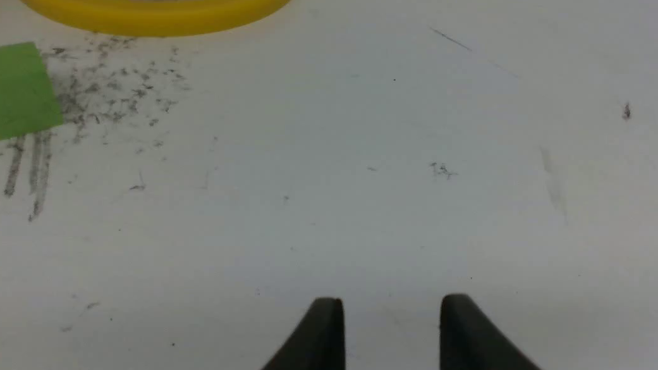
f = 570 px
When you look at this photo, can you tell me which of the two, the green cube near [11, 88] or point [399, 317], is positioned farther away from the camera that took it?
the green cube near [11, 88]
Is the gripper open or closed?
The gripper is open, with a gap between its two dark fingers.
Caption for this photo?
Gripper over a marked white surface
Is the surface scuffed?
Yes, the surface has dark scuffs and marks on it.
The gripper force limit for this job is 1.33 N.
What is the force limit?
1.33 N
If I'm looking through this camera, how far away is point [188, 152]?
approximately 0.285 m
For this image, determine the depth of point [170, 66].
approximately 0.332 m
